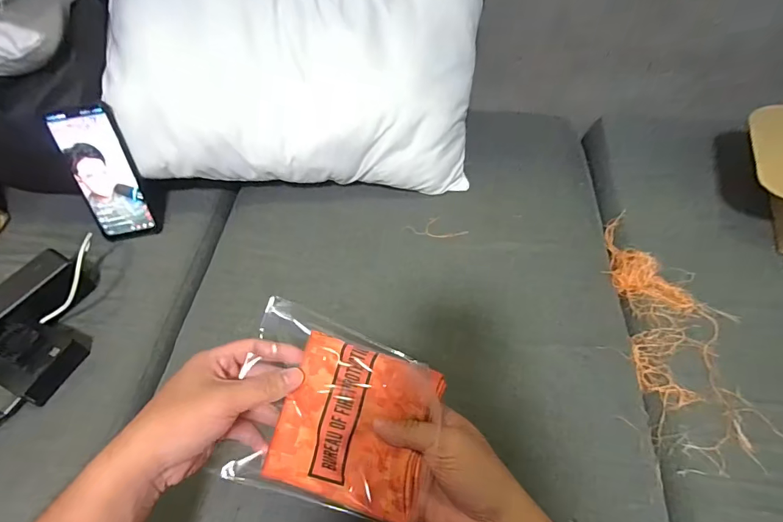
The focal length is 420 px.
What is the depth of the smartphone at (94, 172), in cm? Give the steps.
Edges: (73, 110), (136, 236)
Physical size parallel to the image plane ~ 18.4 cm
Size in the image = sqrt((136 - 73)**2 + (236 - 110)**2) = 141 px
Distance from the camera = focal length * physical size / size in the image = 420 * 18.4 / 141 = 54.8 cm
